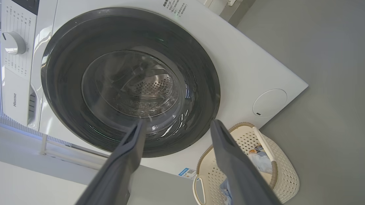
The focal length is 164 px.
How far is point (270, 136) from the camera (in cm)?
53.9
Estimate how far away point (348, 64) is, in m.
0.42
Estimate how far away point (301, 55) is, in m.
0.56
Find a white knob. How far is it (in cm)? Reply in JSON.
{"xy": [13, 43], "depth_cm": 38.4}
